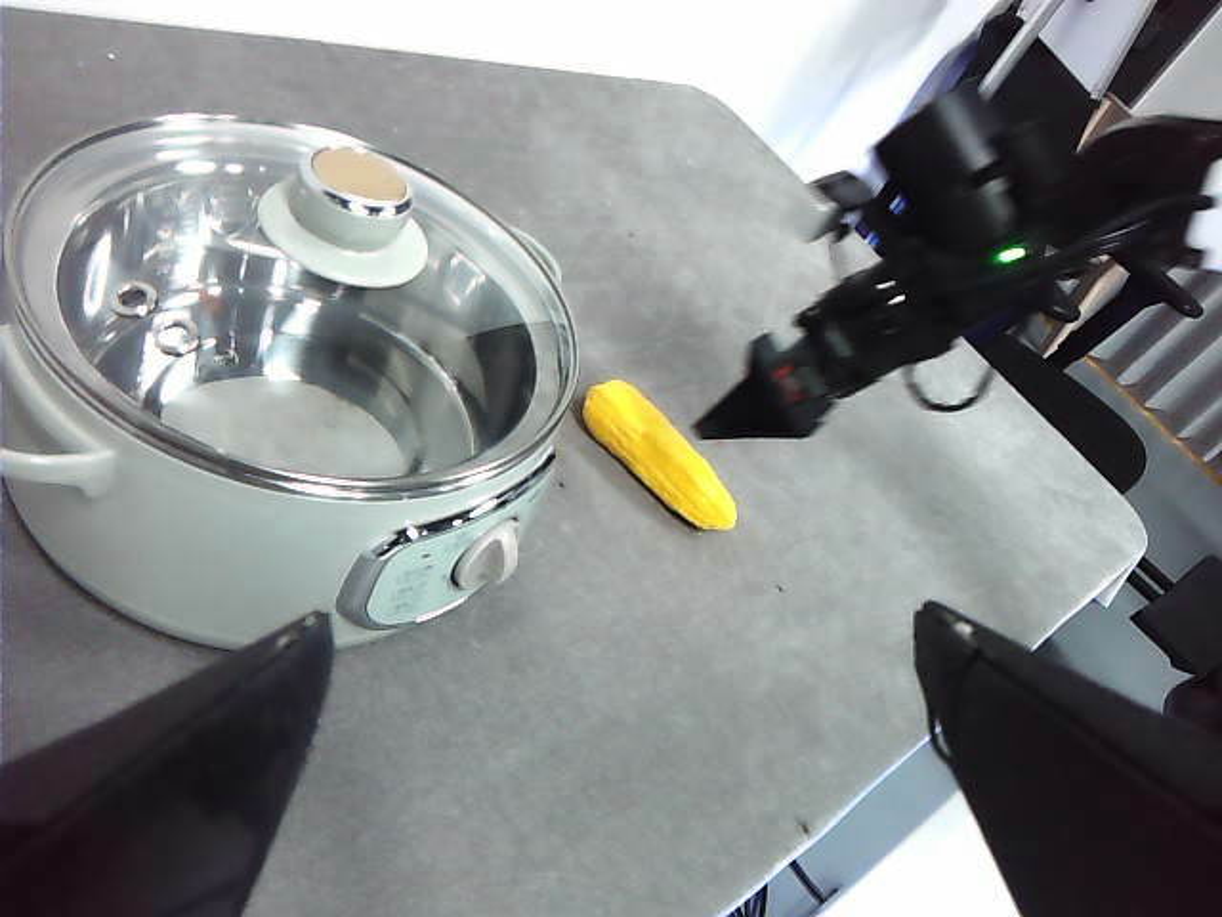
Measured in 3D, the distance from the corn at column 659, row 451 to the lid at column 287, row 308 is 24.9cm.
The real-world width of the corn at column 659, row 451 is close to 4.5cm.
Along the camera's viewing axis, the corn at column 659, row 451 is 58.7cm out.
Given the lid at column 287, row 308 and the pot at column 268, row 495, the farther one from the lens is the lid.
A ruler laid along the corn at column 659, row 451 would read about 13.8cm.
